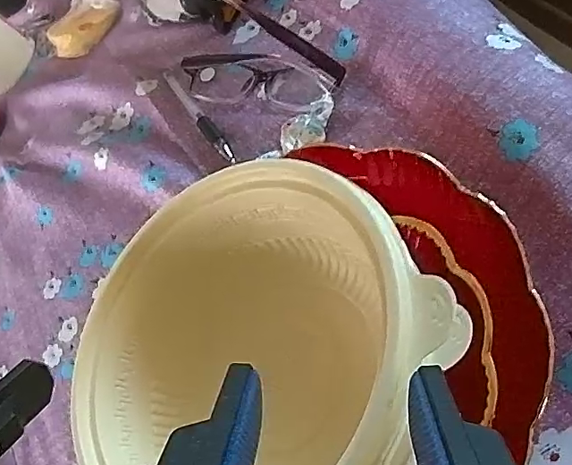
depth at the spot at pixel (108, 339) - 0.226 meters
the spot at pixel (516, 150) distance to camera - 0.250 meters
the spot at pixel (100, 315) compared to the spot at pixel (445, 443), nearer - the spot at pixel (445, 443)
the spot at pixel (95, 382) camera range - 0.218 meters
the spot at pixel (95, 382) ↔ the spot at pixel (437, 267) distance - 0.156 meters
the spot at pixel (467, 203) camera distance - 0.220 meters
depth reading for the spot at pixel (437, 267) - 0.233 meters
